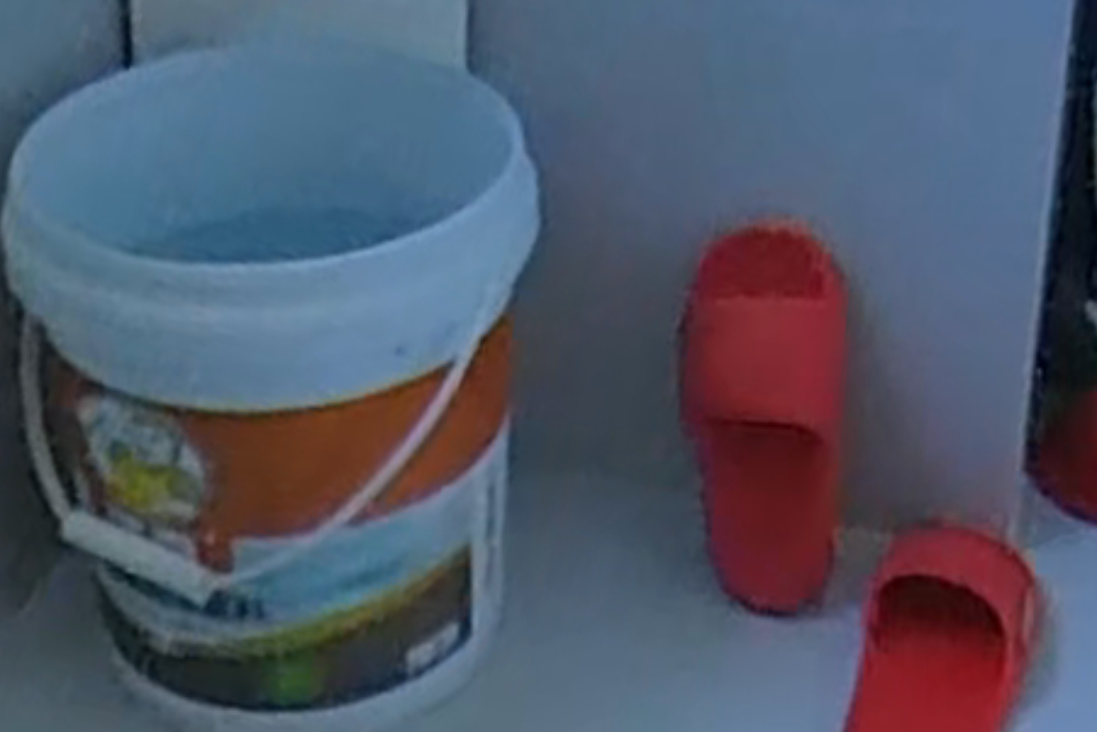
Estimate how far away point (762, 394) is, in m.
1.23
